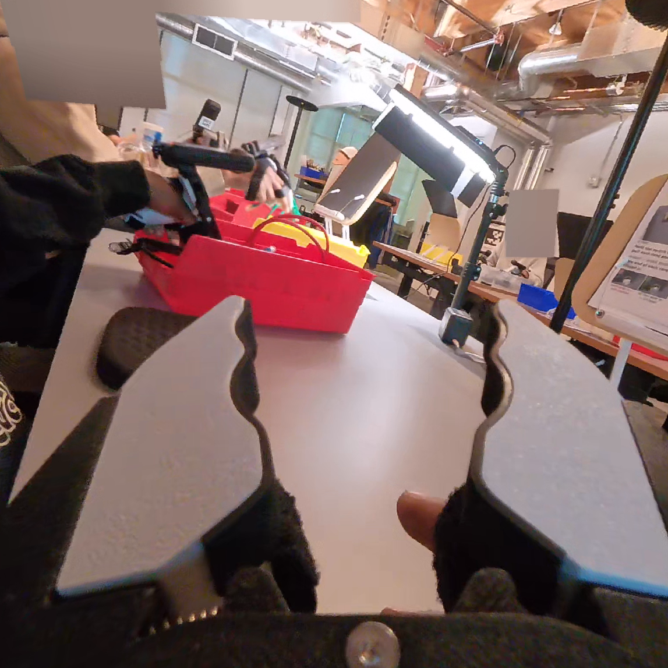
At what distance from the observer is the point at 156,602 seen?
0.063 m

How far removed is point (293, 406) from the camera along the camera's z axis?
1.466 feet

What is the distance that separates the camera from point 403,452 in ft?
1.384

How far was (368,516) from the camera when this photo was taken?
32.0cm

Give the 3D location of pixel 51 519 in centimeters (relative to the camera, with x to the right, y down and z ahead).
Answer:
(-4.0, 2.7, 7.1)

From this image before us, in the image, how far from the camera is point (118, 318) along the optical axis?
47.6cm

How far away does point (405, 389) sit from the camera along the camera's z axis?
585 millimetres

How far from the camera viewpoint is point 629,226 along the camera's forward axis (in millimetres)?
634

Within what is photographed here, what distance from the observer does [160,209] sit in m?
0.651

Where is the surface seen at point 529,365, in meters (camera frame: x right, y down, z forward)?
(0.042, 0.007, 0.096)

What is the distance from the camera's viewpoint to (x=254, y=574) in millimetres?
62

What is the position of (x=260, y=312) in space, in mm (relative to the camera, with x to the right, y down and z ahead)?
(-95, -28, 636)
